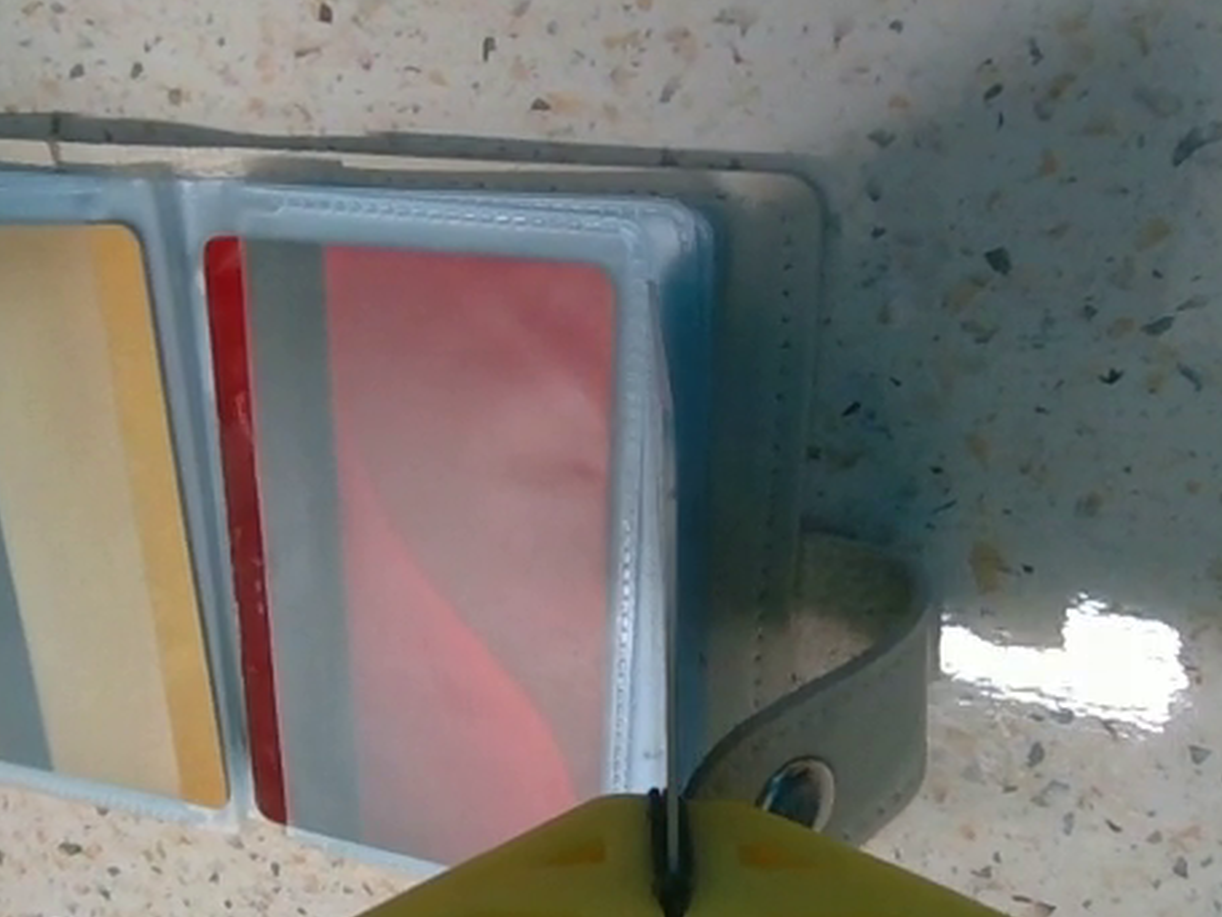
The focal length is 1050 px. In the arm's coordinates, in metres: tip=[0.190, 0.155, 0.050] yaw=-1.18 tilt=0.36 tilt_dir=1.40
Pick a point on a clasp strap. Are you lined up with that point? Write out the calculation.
Clasp strap: at (861, 671)
Going straight down, the gripper lands at: (774, 662)
Error right in the image ~ 0.012 m
Error up in the image ~ 0.008 m
Image right, in the arm's axes = (cos(yaw), sin(yaw)) = (cos(-1.18), sin(-1.18)) = (0.381, -0.925)
Image up, in the arm's axes = (-sin(yaw), cos(yaw)) = (0.925, 0.381)
Move = error right * image right + error up * image up = 0.012 * (0.381, -0.925) + 0.008 * (0.925, 0.381) = (0.012, -0.008) m
Goal = tip + move = (0.190, 0.155) + (0.012, -0.008) = (0.202, 0.147) m
Distance to move = sqrt(0.012**2 + (-0.008)**2) = 0.014 m
Lined up (within 0.02 m)? 0.014 < 0.02, so yes
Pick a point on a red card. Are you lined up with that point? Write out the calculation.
Red card: at (475, 497)
Going straight down, the gripper lands at: (774, 662)
Error right in the image ~ -0.037 m
Error up in the image ~ 0.021 m
Image right, in the arm's axes = (cos(yaw), sin(yaw)) = (cos(-1.18), sin(-1.18)) = (0.381, -0.925)
Image up, in the arm's axes = (-sin(yaw), cos(yaw)) = (0.925, 0.381)
Move = error right * image right + error up * image up = -0.037 * (0.381, -0.925) + 0.021 * (0.925, 0.381) = (0.005, 0.042) m
Goal = tip + move = (0.190, 0.155) + (0.005, 0.042) = (0.195, 0.197) m
Distance to move = sqrt(0.005**2 + 0.042**2) = 0.042 m
Lined up (within 0.02 m)? 0.042 >= 0.02, so no
